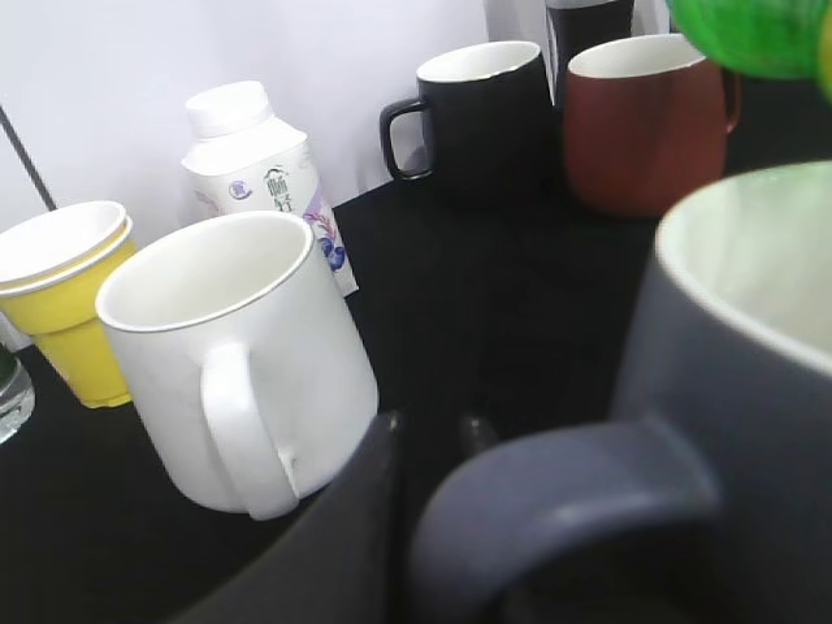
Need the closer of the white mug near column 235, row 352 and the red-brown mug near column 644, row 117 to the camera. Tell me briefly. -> The white mug.
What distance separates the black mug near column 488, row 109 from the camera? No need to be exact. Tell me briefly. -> It's 39cm away.
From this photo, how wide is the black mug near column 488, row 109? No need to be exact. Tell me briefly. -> It measures about 11cm.
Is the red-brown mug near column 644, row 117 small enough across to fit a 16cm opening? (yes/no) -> Yes
